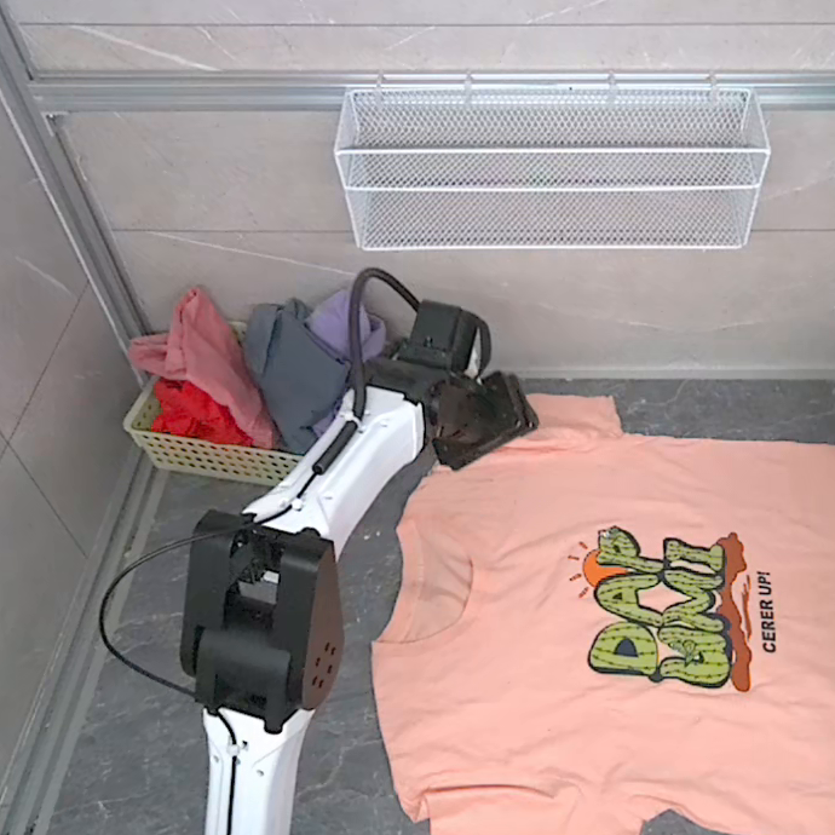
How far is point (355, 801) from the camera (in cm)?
86.6
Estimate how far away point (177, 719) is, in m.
0.92
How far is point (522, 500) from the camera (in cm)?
109.7
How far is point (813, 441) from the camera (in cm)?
116.3
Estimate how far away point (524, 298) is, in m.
1.17
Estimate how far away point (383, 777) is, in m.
0.88
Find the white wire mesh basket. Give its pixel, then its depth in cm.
(421, 180), 89.7 cm
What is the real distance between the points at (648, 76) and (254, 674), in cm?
70.8
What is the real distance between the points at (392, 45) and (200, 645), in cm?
64.0
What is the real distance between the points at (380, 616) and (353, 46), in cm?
60.8
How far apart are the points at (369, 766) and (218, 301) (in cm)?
62.9
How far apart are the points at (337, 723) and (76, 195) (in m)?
0.67
